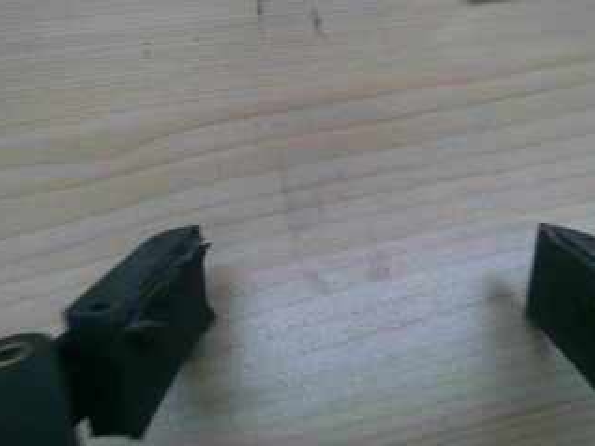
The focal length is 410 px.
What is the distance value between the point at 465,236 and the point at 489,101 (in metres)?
0.055

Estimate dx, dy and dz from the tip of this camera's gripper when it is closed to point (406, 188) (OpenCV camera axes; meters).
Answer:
(0.016, -0.018, 0.008)

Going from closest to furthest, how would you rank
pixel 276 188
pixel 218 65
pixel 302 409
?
pixel 302 409, pixel 276 188, pixel 218 65

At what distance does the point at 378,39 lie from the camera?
15.0 centimetres

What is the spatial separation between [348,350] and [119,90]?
0.111 meters

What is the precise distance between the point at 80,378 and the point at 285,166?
79 mm

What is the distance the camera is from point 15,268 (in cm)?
11.0

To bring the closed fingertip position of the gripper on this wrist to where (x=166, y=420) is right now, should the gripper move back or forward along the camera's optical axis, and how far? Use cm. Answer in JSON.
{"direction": "back", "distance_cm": 2.9}

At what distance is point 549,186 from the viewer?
12.1 centimetres

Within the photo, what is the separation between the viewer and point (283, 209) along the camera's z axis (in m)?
0.118

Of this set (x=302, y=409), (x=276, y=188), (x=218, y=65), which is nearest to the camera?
(x=302, y=409)

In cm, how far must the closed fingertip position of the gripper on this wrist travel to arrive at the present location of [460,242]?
2.9

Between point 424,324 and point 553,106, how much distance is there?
0.310ft

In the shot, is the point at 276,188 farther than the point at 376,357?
Yes

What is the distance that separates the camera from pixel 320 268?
110 mm

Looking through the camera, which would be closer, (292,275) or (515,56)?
(292,275)

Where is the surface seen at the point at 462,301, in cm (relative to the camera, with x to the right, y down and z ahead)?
(4.4, 2.1, 10.5)

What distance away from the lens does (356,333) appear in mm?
102

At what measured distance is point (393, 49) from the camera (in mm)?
148

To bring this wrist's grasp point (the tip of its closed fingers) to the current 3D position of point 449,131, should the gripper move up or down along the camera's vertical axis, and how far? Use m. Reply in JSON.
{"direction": "up", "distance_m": 0.038}

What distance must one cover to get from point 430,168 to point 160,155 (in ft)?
0.274

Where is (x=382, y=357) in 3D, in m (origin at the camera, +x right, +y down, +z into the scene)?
(0.021, 0.034, 0.099)

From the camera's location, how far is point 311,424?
0.094 metres

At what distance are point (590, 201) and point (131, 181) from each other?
140 mm

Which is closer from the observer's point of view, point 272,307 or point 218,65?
point 272,307

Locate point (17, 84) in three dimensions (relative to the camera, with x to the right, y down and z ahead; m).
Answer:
(-0.092, -0.046, 0.140)

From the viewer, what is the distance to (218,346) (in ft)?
0.336
